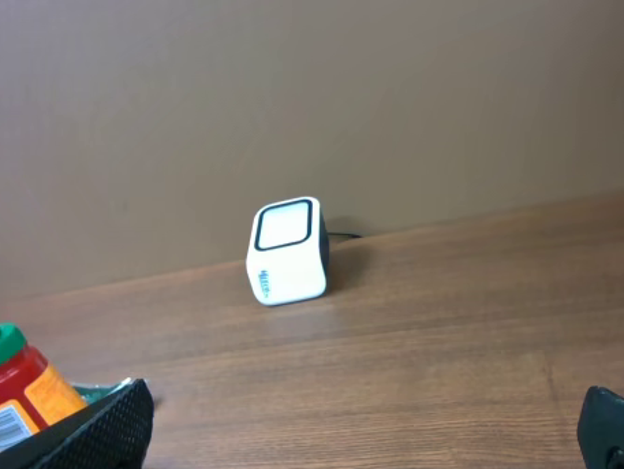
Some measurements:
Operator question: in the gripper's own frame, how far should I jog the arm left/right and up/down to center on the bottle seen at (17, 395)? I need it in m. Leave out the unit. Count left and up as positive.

(+0.208, -0.119)

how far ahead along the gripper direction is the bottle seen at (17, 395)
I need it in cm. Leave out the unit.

12.7

